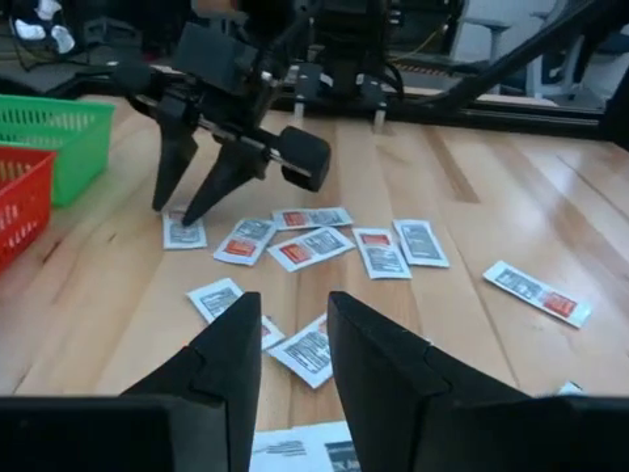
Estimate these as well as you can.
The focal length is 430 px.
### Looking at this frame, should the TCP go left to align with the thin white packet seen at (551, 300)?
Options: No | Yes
No

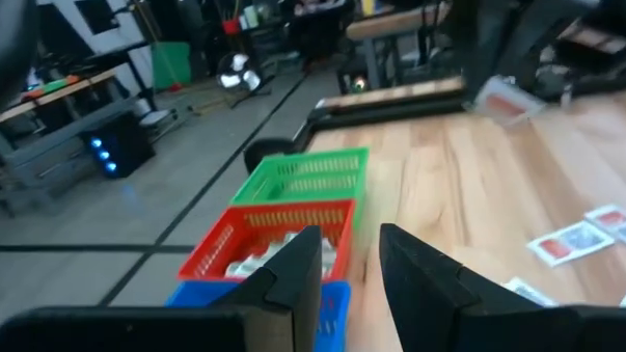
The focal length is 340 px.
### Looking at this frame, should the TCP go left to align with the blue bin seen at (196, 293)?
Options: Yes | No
Yes

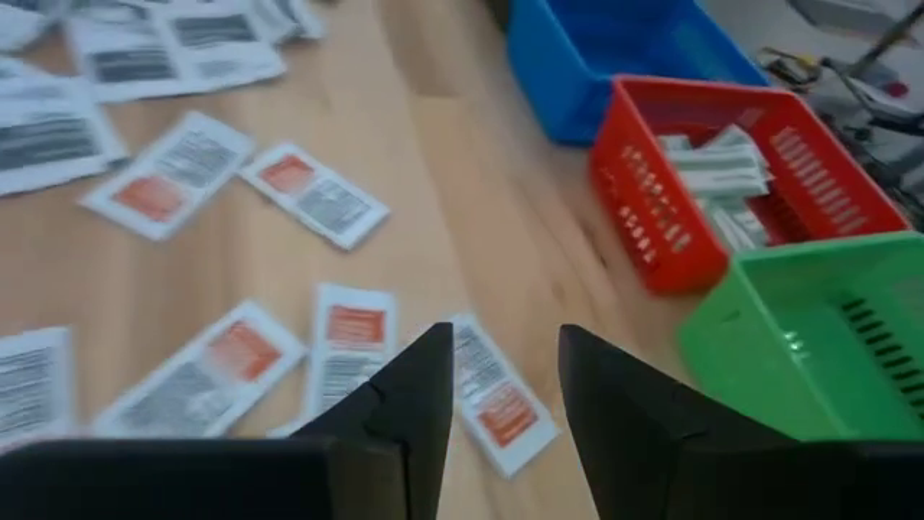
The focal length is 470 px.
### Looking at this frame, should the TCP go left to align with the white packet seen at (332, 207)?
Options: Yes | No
Yes

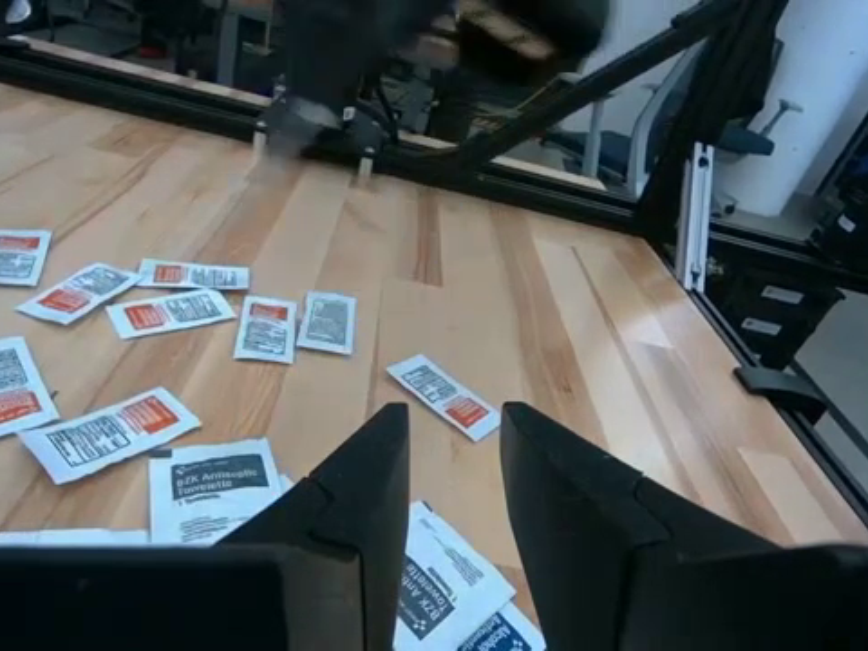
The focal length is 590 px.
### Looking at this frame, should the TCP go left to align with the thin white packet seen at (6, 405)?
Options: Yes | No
Yes

